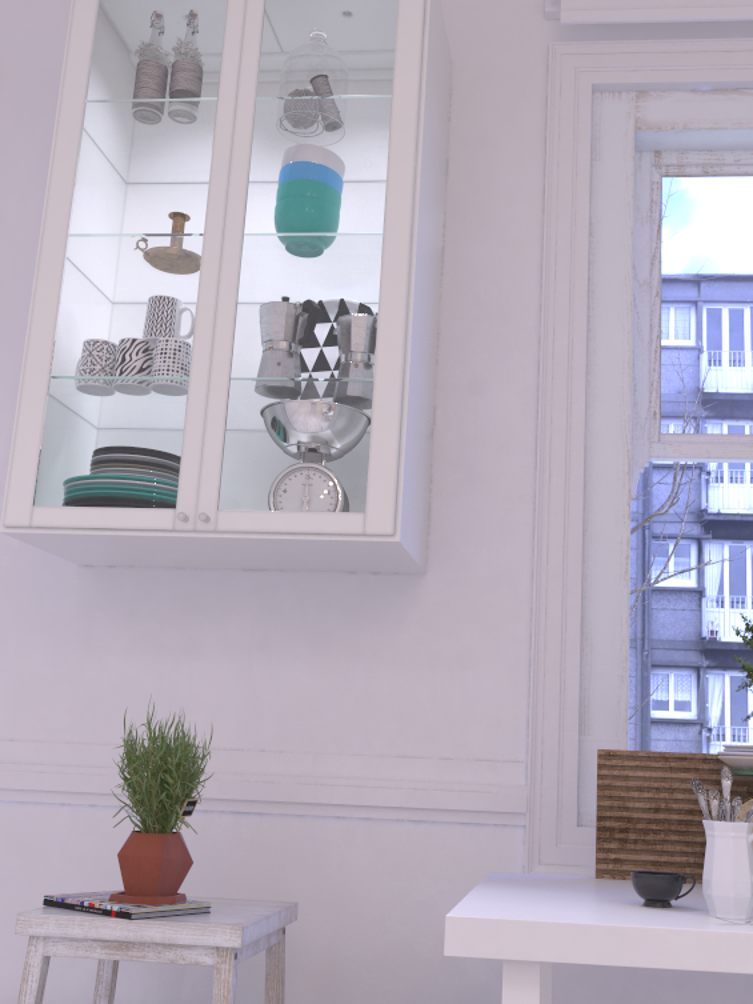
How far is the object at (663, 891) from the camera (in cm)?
176.7
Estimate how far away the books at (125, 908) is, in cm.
214.2
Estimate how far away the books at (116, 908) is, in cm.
214.0
